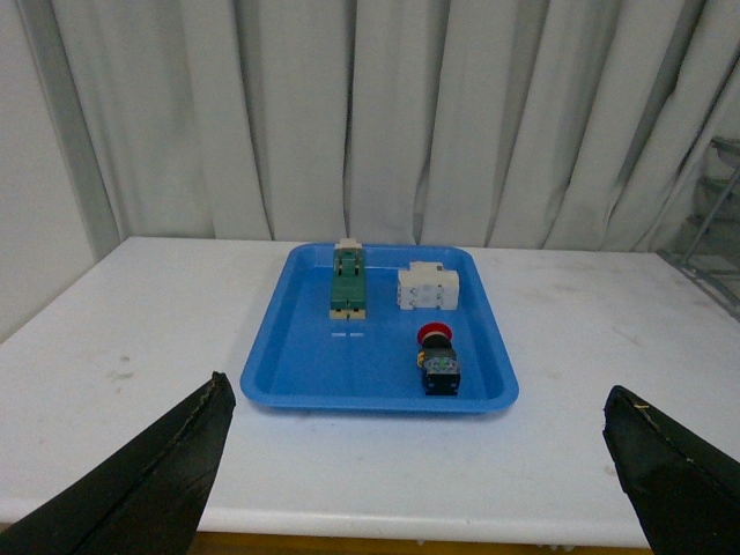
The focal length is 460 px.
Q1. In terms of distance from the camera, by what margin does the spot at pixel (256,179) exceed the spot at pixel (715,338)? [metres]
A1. 0.122

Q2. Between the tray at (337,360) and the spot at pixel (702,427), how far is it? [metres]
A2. 0.367

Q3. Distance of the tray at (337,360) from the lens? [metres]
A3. 0.508

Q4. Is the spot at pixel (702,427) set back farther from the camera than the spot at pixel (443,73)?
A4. Nope.

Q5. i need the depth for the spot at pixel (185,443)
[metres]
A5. 0.079

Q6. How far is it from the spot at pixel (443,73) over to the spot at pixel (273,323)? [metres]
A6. 0.383

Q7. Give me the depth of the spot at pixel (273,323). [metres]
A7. 0.508

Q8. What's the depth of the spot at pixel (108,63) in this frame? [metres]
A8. 0.615

